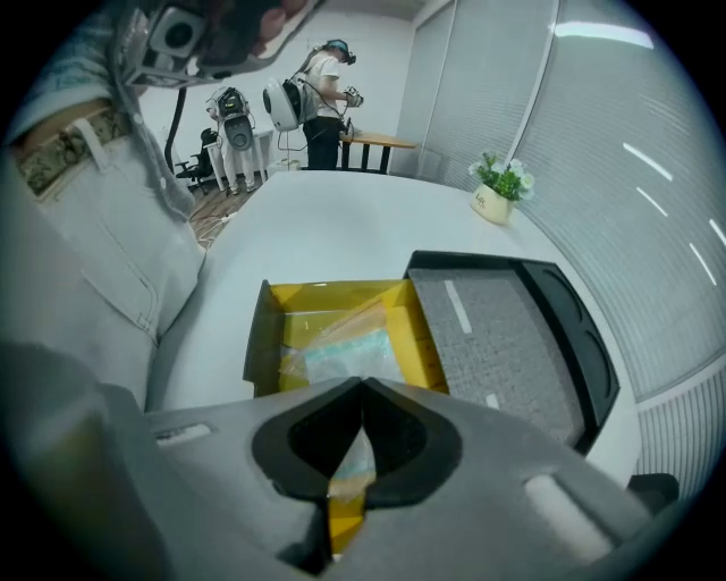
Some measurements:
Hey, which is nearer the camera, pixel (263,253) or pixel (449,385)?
It's pixel (449,385).
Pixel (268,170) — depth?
I'd estimate 74.2 in.
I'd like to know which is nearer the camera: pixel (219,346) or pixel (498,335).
Closer: pixel (498,335)
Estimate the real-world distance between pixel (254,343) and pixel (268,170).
Around 108.9 in, point to point.
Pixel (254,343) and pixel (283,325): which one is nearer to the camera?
Pixel (254,343) sits closer.
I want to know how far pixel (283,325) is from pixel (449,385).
~5.9 in
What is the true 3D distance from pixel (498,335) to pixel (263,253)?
Best guess: 11.3 in.
